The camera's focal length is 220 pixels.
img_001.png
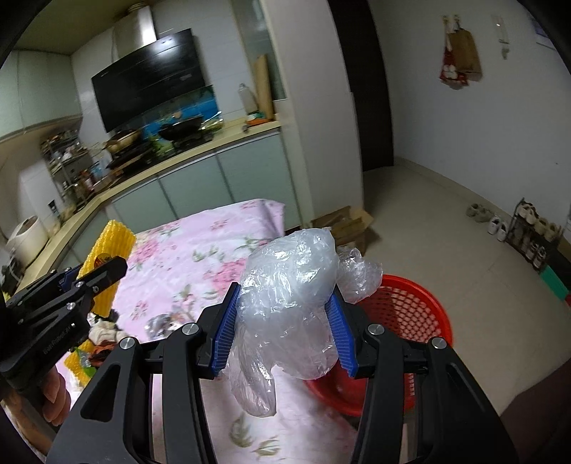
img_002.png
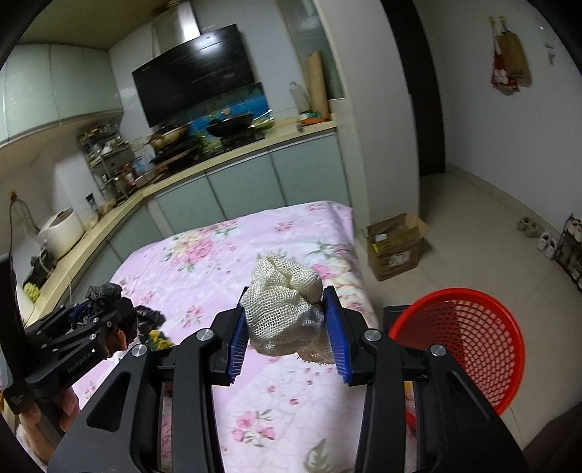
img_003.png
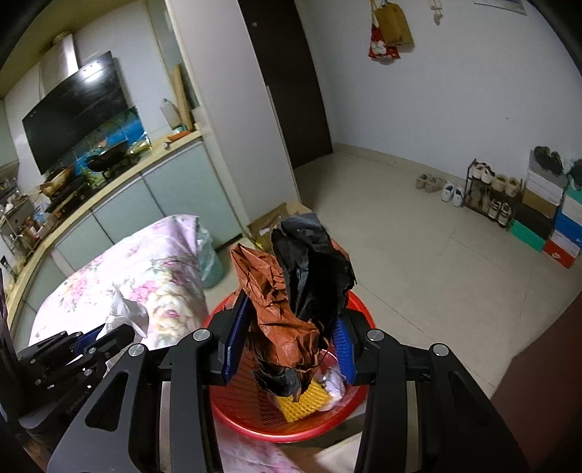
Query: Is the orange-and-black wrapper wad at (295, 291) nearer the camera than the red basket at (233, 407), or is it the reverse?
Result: The orange-and-black wrapper wad, I think.
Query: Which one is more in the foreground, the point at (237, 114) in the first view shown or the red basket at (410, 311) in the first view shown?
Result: The red basket at (410, 311) in the first view shown, I think.
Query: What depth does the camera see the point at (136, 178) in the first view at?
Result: Somewhere near 102.3 centimeters.
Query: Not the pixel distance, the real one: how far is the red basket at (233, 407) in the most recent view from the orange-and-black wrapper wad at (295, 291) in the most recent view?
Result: Around 20.7 centimeters, point to point.
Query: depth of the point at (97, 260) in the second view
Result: Around 67.5 centimeters.
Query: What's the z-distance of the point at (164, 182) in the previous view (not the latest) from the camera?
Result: 111.1 centimeters or so.
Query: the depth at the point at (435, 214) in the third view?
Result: Looks like 119.5 centimeters.
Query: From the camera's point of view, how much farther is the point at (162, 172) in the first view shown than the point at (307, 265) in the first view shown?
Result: The point at (162, 172) in the first view shown is farther by 96.5 centimeters.
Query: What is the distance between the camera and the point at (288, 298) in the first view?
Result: Approximately 9.5 centimeters.
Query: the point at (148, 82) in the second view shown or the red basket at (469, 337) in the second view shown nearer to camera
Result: Going with the red basket at (469, 337) in the second view shown.
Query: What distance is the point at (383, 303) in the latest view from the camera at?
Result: It's 89.2 centimeters away.
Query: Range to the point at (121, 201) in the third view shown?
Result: Its depth is about 93.8 centimeters.
